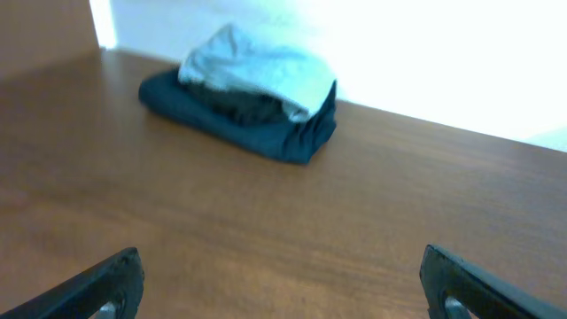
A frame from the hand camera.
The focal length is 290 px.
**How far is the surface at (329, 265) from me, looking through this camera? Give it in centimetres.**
27

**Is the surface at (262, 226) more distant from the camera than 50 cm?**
no

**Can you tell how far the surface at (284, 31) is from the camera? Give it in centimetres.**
55

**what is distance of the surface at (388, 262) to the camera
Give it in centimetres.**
28

